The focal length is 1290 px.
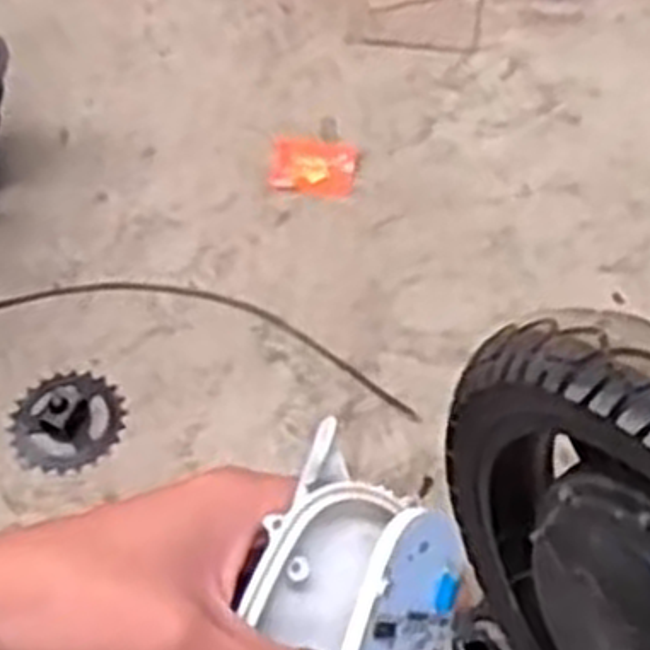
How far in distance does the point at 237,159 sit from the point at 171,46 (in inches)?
5.79

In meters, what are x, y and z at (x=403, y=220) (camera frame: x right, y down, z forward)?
(0.066, -0.087, 1.088)

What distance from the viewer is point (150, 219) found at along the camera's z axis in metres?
1.110

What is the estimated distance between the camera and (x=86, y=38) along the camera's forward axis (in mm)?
1229

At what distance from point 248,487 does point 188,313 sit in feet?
2.213

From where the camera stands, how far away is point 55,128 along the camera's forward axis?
1.169 metres

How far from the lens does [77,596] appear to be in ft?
1.165

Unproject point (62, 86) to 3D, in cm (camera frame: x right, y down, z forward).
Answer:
(-23.6, -21.4, 119.5)

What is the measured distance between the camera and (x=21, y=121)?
1.177m

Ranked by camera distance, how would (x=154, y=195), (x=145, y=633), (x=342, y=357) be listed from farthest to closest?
(x=154, y=195), (x=342, y=357), (x=145, y=633)

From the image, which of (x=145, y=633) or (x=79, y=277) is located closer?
(x=145, y=633)

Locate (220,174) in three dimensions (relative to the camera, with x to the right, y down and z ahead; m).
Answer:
(-0.089, -0.128, 1.126)

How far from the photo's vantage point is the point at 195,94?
1181 millimetres

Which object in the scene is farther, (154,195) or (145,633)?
(154,195)

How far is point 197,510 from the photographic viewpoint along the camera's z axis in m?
0.378

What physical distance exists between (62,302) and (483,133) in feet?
1.269

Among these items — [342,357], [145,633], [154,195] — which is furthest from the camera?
[154,195]

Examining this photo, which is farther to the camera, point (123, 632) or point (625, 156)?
point (625, 156)

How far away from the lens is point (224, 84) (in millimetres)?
1187

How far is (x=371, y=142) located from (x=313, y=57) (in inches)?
4.43

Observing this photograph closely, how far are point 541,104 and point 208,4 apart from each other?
328 millimetres

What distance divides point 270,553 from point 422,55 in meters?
0.876

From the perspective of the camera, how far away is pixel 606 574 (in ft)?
2.027
